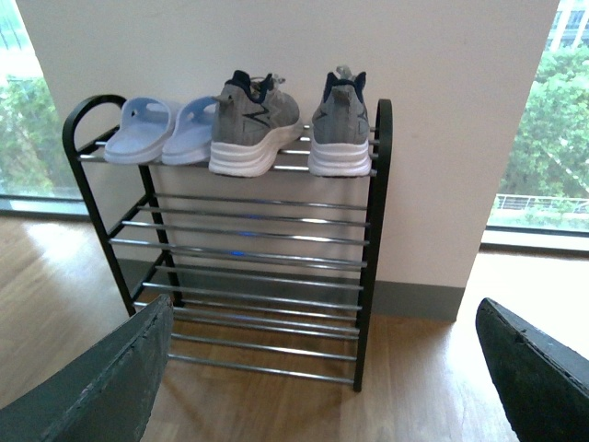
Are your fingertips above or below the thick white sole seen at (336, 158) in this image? The fingertips appear below the thick white sole seen at (336, 158) in the image.
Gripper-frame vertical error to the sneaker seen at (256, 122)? The up/down offset of the sneaker seen at (256, 122) from the tool axis, in gripper coordinates, is 5.5 centimeters down.
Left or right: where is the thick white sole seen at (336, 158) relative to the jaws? I'm going with right.
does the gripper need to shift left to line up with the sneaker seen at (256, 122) Yes.
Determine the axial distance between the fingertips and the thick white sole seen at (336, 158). 38.0 centimeters or so.
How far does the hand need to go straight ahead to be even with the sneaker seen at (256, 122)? Still 41.4 centimeters.
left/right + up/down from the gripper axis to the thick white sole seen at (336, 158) It's 4.5 centimeters to the right and 9.4 centimeters down.
